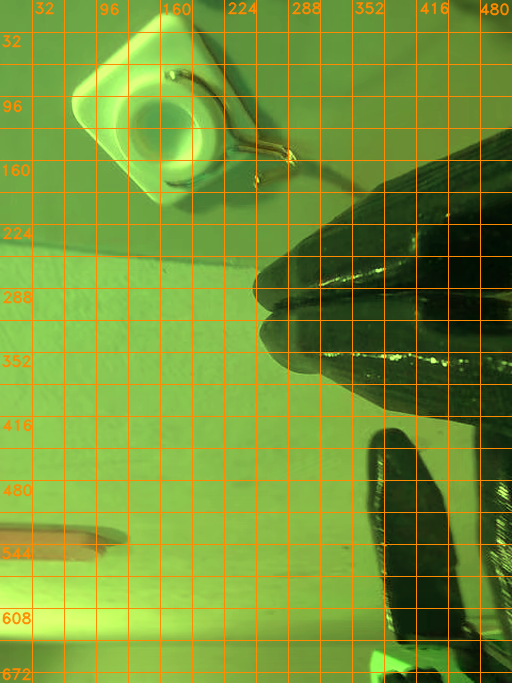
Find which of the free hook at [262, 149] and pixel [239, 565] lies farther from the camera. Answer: Pixel [239, 565].
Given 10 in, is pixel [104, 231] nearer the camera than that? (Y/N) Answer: Y.
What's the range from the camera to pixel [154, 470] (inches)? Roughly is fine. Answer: Approximately 13 in.
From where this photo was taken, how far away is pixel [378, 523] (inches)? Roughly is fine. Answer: Approximately 6 in.
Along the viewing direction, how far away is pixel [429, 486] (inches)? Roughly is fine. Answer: Approximately 7 in.
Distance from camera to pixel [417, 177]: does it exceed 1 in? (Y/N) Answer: Y.
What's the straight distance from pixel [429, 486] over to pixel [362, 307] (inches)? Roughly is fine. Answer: Approximately 5 in.
